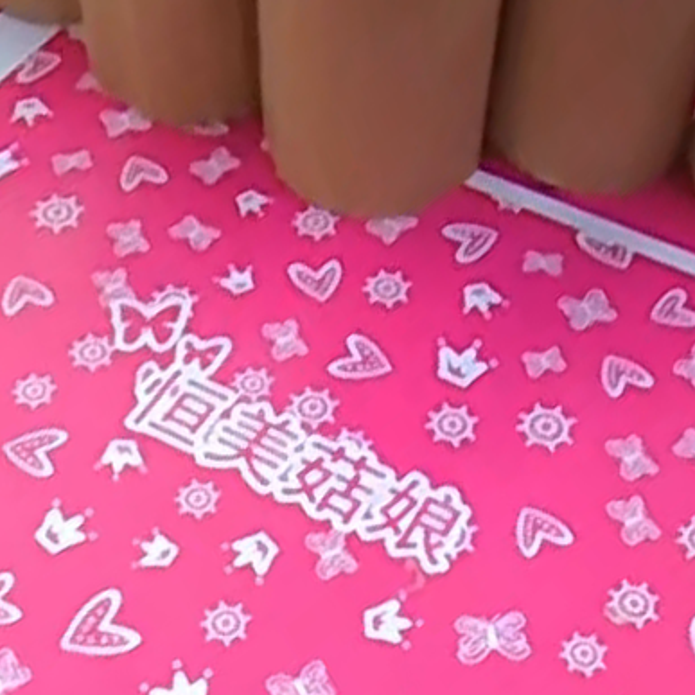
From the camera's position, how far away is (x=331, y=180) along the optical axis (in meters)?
0.499

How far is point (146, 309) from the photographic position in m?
0.470

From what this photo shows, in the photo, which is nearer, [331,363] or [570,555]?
[570,555]

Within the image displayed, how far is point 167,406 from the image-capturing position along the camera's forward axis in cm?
44.4

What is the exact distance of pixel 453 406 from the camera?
44.5 cm

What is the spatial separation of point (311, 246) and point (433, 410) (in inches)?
3.30

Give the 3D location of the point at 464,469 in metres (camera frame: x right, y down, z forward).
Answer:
(0.038, 0.039, 0.429)

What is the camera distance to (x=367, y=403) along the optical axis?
0.445 m

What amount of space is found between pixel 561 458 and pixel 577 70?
0.141 meters

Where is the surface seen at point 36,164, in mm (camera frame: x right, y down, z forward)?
(-118, -69, 515)

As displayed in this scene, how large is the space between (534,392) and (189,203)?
0.150 metres

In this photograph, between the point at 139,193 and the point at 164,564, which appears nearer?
the point at 164,564

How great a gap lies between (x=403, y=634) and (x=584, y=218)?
0.629 ft

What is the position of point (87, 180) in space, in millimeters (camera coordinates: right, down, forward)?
(-98, -62, 511)

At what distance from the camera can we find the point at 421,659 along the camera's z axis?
38.6cm

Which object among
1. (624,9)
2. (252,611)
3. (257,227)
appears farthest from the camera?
(257,227)

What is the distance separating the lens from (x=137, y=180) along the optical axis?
1.684ft

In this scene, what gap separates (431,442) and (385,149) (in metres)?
0.115

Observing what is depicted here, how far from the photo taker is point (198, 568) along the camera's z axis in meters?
0.404

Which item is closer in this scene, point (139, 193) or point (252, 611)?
point (252, 611)

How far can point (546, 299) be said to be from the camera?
477 mm

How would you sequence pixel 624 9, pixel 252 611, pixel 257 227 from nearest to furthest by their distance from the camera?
pixel 252 611
pixel 624 9
pixel 257 227
